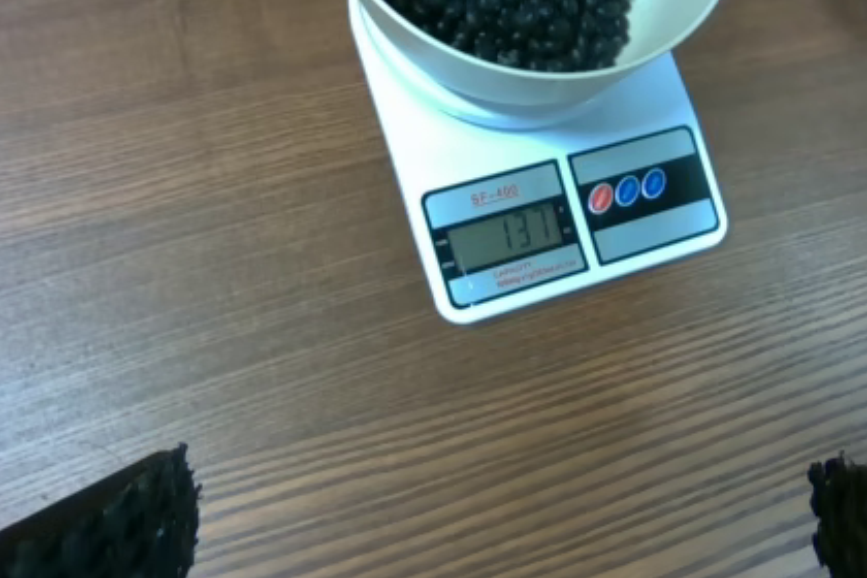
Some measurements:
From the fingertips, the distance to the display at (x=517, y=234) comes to 22 centimetres.
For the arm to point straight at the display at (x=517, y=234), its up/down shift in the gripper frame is 6 centimetres down.
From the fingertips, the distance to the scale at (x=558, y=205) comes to 23 centimetres.
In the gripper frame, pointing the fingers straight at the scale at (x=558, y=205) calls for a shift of 2 centimetres right and 5 centimetres down.
